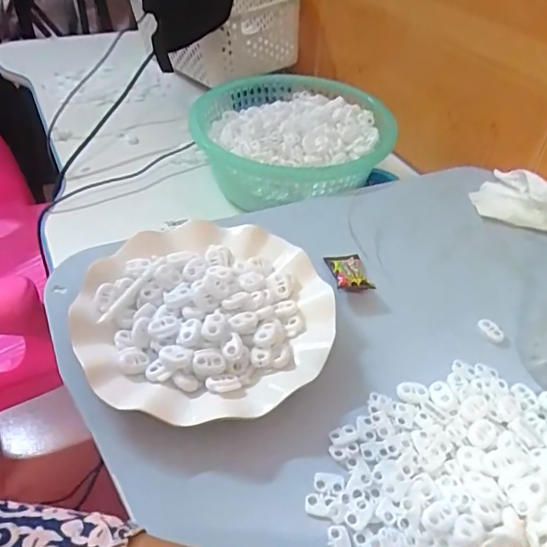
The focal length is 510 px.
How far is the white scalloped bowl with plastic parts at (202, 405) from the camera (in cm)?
38.0
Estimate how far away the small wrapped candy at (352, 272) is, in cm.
43.0
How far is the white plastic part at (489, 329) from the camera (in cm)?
40.1
